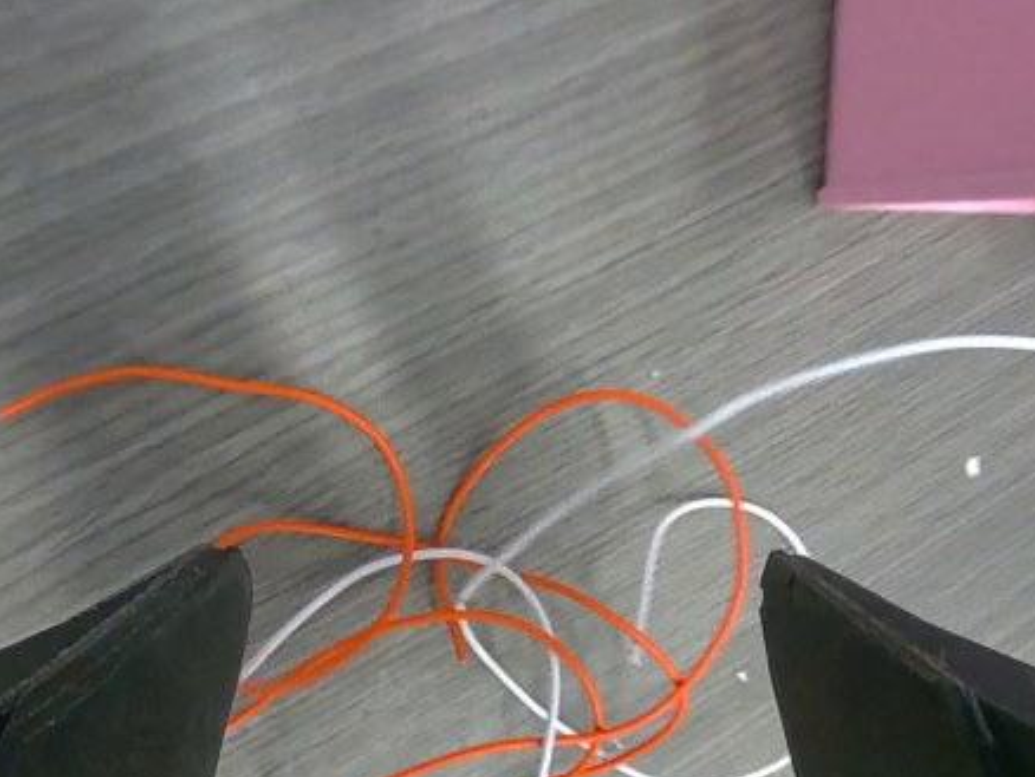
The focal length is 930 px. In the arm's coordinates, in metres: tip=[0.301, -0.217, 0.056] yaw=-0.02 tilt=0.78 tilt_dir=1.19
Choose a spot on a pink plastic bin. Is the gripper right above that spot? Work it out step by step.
Pink plastic bin: at (998, 3)
Where the gripper would land: (438, 518)
Gap right in the picture: about 0.083 m
Gap up in the picture: about 0.093 m
Picture right, in the arm's axes = (cos(yaw), sin(yaw)) = (cos(-0.02), sin(-0.02)) = (1.000, -0.020)
Picture up, in the arm's axes = (-sin(yaw), cos(yaw)) = (0.020, 1.000)
Move = gap right * picture right + gap up * picture up = 0.083 * (1.000, -0.020) + 0.093 * (0.020, 1.000) = (0.085, 0.091) m
Goal = tip + move = (0.301, -0.217) + (0.085, 0.091) = (0.386, -0.126) m
Length of the move = sqrt(0.085^2 + 0.091^2) = 0.125 m
Lined up (within 0.02 m)? 0.125 >= 0.02, so no
